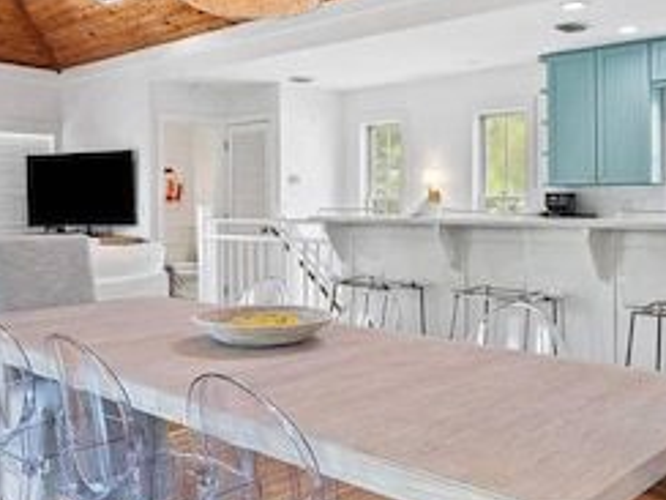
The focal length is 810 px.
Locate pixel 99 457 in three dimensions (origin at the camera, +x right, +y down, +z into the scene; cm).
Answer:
(-62, 55, 219)

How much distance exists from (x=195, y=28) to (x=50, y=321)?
419 centimetres

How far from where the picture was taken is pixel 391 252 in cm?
469

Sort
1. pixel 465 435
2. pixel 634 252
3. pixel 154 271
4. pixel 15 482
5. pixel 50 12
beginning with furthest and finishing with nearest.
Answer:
pixel 50 12
pixel 154 271
pixel 634 252
pixel 15 482
pixel 465 435

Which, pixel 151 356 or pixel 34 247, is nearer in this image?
pixel 151 356

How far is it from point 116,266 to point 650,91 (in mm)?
3855

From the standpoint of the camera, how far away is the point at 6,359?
2475 mm

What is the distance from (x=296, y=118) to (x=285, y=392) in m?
6.20

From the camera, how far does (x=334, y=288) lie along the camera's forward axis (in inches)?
196

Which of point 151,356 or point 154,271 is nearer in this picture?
point 151,356

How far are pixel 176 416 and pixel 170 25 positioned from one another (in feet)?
17.3

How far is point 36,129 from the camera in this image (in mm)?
8168

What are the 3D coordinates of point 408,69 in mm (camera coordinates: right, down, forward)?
(648, -1562, 6874)

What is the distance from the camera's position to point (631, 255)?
367 centimetres

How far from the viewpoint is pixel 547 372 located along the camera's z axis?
2030 millimetres

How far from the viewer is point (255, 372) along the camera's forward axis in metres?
2.11

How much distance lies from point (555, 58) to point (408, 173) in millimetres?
2134

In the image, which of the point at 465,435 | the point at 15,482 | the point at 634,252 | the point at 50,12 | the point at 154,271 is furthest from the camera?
the point at 50,12

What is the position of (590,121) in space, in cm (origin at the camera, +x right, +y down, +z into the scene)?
(195, -98, 603)

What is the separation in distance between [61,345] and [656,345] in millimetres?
2590

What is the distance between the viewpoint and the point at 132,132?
7573mm

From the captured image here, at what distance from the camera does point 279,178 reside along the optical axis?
7818 mm
